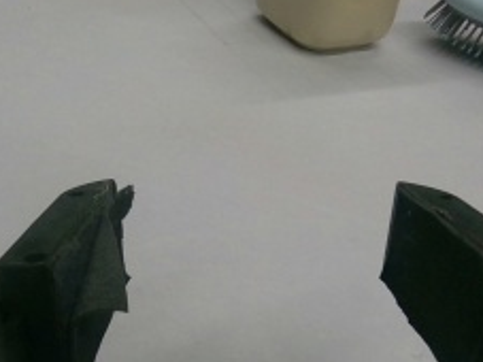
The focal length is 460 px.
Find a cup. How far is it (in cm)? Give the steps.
Pixel: (328, 13)
Opposite edges: (267, 21), (392, 21)
Apparent size = 392 − 267 = 125 px
Actual size ≈ 8.6 cm
Depth = focal length × actual size ÷ apparent size = 460 × 8.6 ÷ 125 = 31.6 cm
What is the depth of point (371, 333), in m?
0.159
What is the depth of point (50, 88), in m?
0.236
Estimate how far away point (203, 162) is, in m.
0.211
